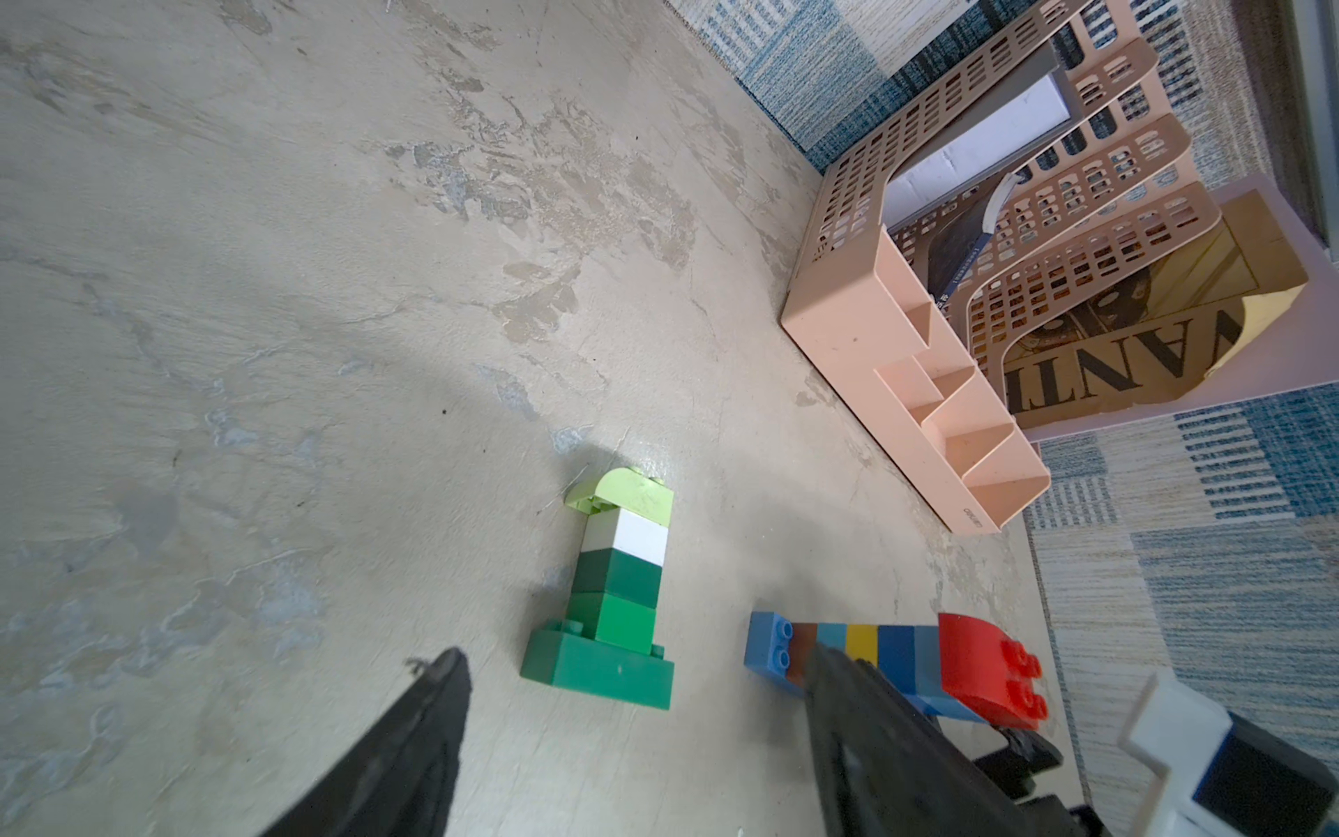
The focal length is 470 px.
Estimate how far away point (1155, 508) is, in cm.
64.1
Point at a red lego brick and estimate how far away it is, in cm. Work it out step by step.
Position in the image: (987, 667)
Edge pixels: (966, 705), (1011, 639)
Size in pixels = √((1011 − 966)² + (705 − 639)²) = 80 px
Actual size ≈ 3.5 cm
Distance = focal length × actual size / size in pixels = 470 × 3.5 / 80 = 20.6 cm
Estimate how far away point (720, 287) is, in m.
0.388
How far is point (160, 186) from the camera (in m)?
0.180
